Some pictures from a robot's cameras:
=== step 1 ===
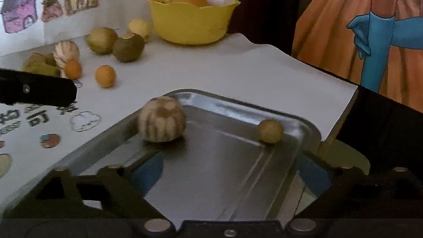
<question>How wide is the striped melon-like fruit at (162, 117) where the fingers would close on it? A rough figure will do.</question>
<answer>5 cm.</answer>
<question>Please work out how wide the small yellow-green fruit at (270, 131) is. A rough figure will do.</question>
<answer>3 cm.</answer>
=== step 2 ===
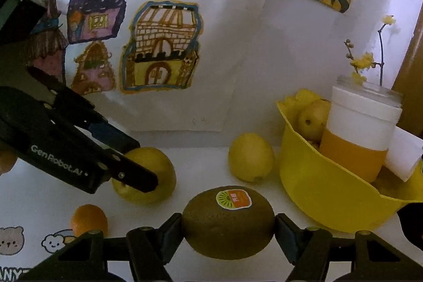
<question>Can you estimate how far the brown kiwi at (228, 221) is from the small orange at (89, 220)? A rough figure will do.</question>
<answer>13 cm.</answer>
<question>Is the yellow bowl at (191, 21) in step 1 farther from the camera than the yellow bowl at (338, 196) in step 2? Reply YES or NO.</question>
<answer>YES.</answer>
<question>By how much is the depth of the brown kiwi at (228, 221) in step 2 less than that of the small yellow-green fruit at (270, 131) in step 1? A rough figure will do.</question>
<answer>13 cm.</answer>
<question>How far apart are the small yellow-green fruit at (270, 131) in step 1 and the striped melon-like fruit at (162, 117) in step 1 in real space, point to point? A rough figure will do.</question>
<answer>11 cm.</answer>
